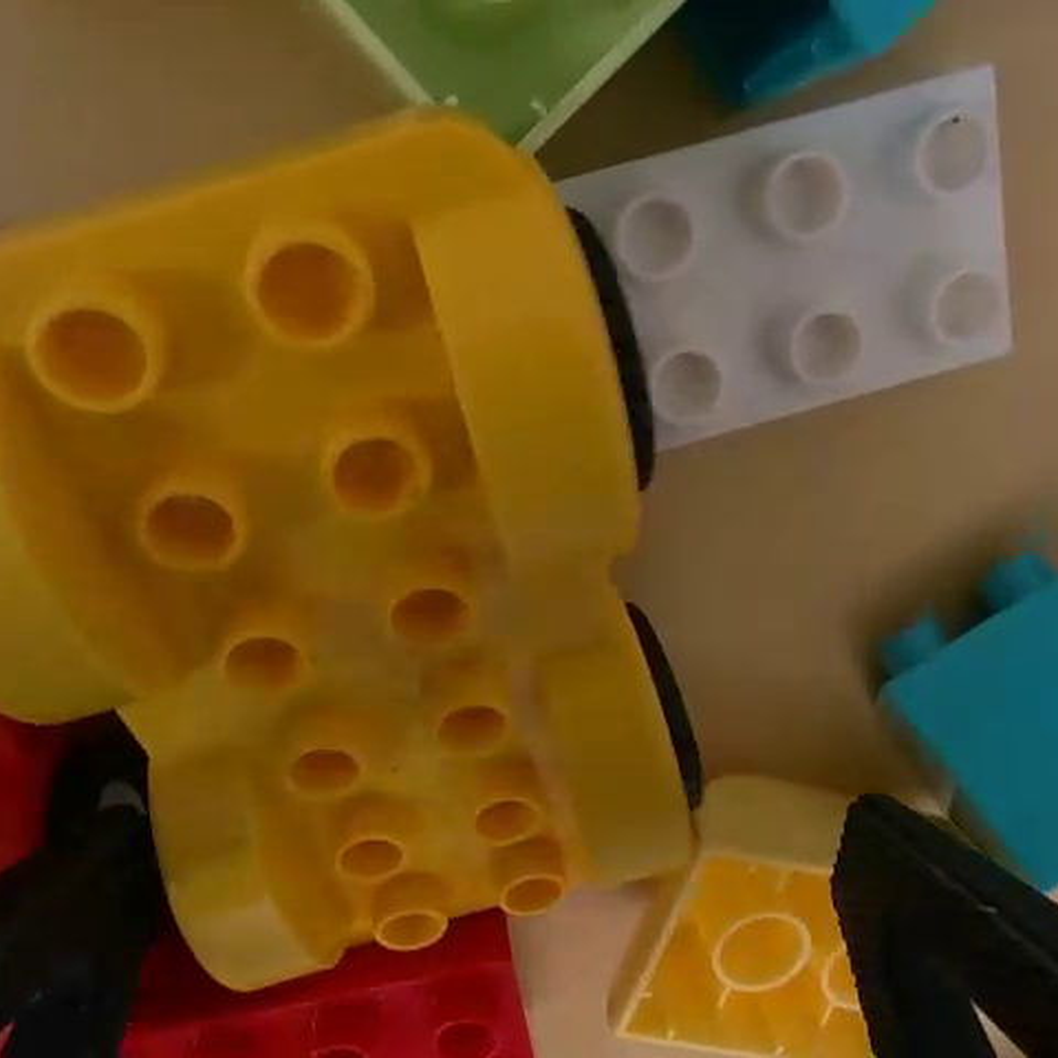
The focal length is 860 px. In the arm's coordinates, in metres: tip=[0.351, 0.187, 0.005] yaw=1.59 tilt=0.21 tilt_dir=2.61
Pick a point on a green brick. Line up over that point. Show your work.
Green brick: pixel (499, 42)
Going straight down, the gripper lands at: (495, 828)
Error right in the image ≈ 0.001 m
Error up in the image ≈ 0.081 m
Image right, in the arm's axes = (cos(yaw), sin(yaw)) = (cos(1.59), sin(1.59)) = (-0.019, 1.000)
Image up, in the arm's axes = (-sin(yaw), cos(yaw)) = (-1.000, -0.019)
Move = error right · image right + error up · image up = 0.001 · (-0.019, 1.000) + 0.081 · (-1.000, -0.019) = (-0.081, -0.001) m
Goal = tip + move = (0.351, 0.187) + (-0.081, -0.001) = (0.270, 0.186) m
Distance to move = √((-0.081)² + (-0.001)²) = 0.081 m
Lined up before moving (within 0.02 m)? 0.081 ≥ 0.02, so no
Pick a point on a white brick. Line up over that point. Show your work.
White brick: pixel (818, 252)
Going straight down, the gripper lands at: (495, 828)
Error right in the image ≈ 0.038 m
Error up in the image ≈ 0.063 m
Image right, in the arm's axes = (cos(yaw), sin(yaw)) = (cos(1.59), sin(1.59)) = (-0.019, 1.000)
Image up, in the arm's axes = (-sin(yaw), cos(yaw)) = (-1.000, -0.019)
Move = error right · image right + error up · image up = 0.038 · (-0.019, 1.000) + 0.063 · (-1.000, -0.019) = (-0.064, 0.037) m
Goal = tip + move = (0.351, 0.187) + (-0.064, 0.037) = (0.287, 0.224) m
Distance to move = √((-0.064)² + 0.037²) = 0.074 m
Lined up before moving (within 0.02 m)? 0.074 ≥ 0.02, so no
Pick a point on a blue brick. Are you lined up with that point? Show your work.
Blue brick: pixel (1050, 717)
Going straight down, the gripper lands at: (495, 828)
Error right in the image ≈ 0.070 m
Error up in the image ≈ 0.008 m
Image right, in the arm's axes = (cos(yaw), sin(yaw)) = (cos(1.59), sin(1.59)) = (-0.019, 1.000)
Image up, in the arm's axes = (-sin(yaw), cos(yaw)) = (-1.000, -0.019)
Move = error right · image right + error up · image up = 0.070 · (-0.019, 1.000) + 0.008 · (-1.000, -0.019) = (-0.009, 0.070) m
Goal = tip + move = (0.351, 0.187) + (-0.009, 0.070) = (0.342, 0.257) m
Distance to move = √((-0.009)² + 0.070²) = 0.071 m
Lined up (within 0.02 m)? 0.071 ≥ 0.02, so no
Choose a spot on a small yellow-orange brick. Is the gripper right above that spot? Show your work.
Small yellow-orange brick: pixel (741, 951)
Going straight down, the gripper lands at: (495, 828)
Error right in the image ≈ 0.034 m
Error up in the image ≈ -0.026 m
Image right, in the arm's axes = (cos(yaw), sin(yaw)) = (cos(1.59), sin(1.59)) = (-0.019, 1.000)
Image up, in the arm's axes = (-sin(yaw), cos(yaw)) = (-1.000, -0.019)
Move = error right · image right + error up · image up = 0.034 · (-0.019, 1.000) + (-0.026) · (-1.000, -0.019) = (0.025, 0.034) m
Goal = tip + move = (0.351, 0.187) + (0.025, 0.034) = (0.376, 0.221) m
Distance to move = √(0.025² + 0.034²) = 0.042 m
Lined up (within 0.02 m)? 0.042 ≥ 0.02, so no
